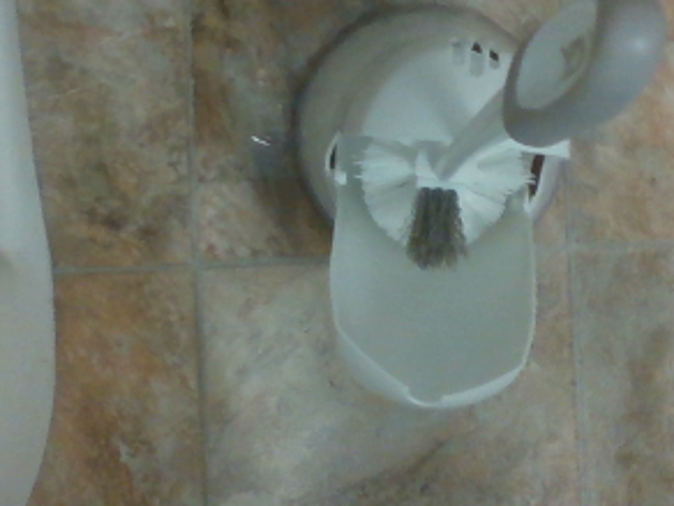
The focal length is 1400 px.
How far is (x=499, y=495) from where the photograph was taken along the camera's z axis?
759mm

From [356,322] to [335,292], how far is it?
19 mm

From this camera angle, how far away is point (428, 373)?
59.2cm

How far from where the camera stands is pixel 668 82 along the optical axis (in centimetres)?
73.9

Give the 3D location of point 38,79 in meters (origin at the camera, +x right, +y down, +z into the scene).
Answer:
(-0.159, -0.092, 0.735)

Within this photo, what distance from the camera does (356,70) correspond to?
26.52 inches

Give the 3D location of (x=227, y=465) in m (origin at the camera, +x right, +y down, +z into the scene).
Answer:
(-0.059, 0.113, 0.755)

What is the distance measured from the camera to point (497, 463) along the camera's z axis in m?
0.758

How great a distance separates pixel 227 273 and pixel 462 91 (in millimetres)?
227

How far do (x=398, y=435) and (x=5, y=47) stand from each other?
292 millimetres

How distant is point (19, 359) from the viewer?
711 mm

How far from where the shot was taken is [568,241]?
0.747 m

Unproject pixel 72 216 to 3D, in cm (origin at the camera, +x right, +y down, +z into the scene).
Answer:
(-14.1, -2.0, 74.2)

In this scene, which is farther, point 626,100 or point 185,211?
point 185,211

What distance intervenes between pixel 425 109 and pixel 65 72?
25.2cm

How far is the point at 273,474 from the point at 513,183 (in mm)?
213

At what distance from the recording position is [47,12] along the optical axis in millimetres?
731

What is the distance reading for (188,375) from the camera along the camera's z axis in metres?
0.750

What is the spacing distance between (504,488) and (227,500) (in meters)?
0.147

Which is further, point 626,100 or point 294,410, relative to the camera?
point 294,410

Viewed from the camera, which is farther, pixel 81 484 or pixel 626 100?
pixel 81 484
